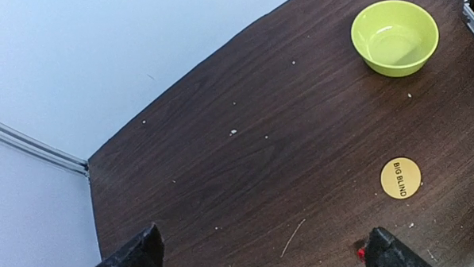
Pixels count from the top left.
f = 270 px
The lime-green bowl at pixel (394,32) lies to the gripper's right.
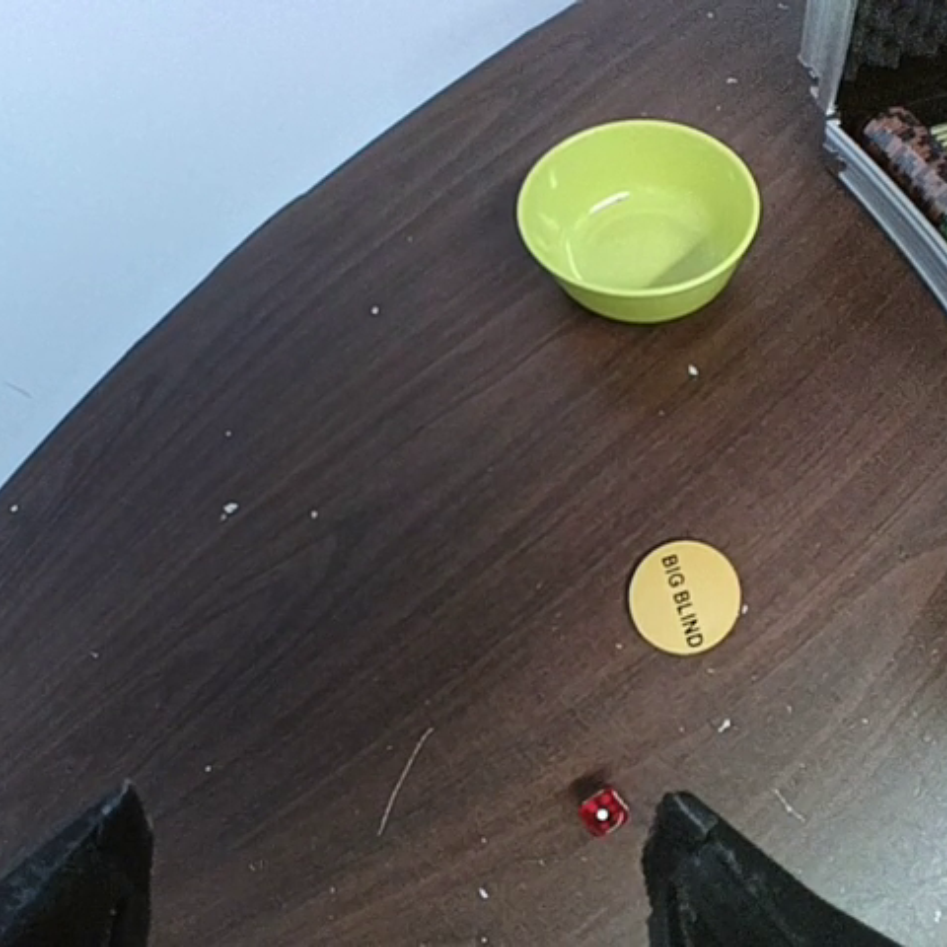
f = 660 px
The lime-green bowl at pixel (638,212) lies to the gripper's right.
